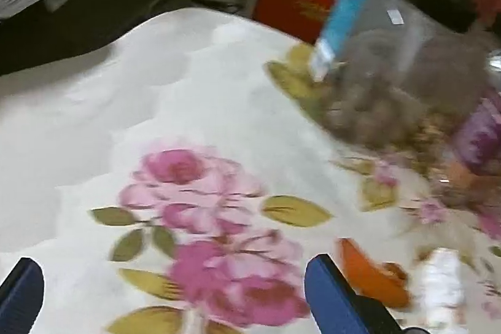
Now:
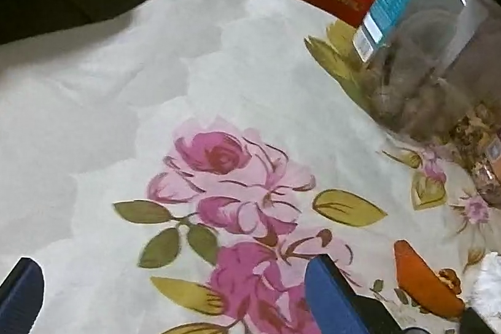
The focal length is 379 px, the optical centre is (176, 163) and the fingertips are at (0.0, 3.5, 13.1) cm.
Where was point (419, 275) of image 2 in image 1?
[364, 269]
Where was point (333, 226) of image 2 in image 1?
[281, 226]
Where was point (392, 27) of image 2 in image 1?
[340, 48]
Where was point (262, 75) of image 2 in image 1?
[222, 97]
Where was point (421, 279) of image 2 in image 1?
[366, 273]
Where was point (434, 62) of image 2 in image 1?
[387, 77]
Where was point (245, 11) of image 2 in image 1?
[212, 40]
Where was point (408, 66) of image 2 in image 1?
[358, 83]
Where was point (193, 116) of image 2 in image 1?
[159, 136]
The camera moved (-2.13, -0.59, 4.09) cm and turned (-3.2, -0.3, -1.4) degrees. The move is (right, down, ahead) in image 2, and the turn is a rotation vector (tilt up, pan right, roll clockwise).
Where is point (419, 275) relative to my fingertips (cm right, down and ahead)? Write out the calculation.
Same point in image 1: (364, 269)
Lens distortion: too large to triangulate
Estimated depth ≈ 18.3 cm
Right of the camera ≈ 14.4 cm
Down from the camera ≈ 6.6 cm
Offset = (right, down, depth) − fingertips = (14.4, 6.6, 18.3) − (0.0, 3.5, 13.1) = (14.4, 3.1, 5.2) cm
Would closing now pinch that exact spot? no
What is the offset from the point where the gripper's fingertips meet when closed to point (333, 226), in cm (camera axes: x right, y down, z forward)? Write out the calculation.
Same point in image 1: (281, 226)
Lens distortion: too large to triangulate
Estimated depth ≈ 20.9 cm
Right of the camera ≈ 9.4 cm
Down from the camera ≈ 3.7 cm
Offset = (right, down, depth) − fingertips = (9.4, 3.7, 20.9) − (0.0, 3.5, 13.1) = (9.4, 0.2, 7.8) cm
Would closing now pinch that exact spot? no
